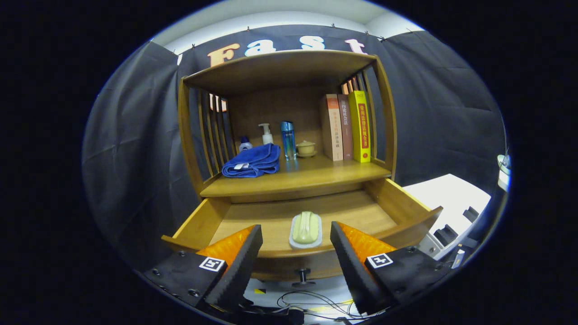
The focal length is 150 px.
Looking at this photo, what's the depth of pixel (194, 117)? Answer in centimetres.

90.6cm

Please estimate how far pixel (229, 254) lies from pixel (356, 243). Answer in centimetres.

9.6cm

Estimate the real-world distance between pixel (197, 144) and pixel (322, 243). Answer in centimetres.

112.5cm

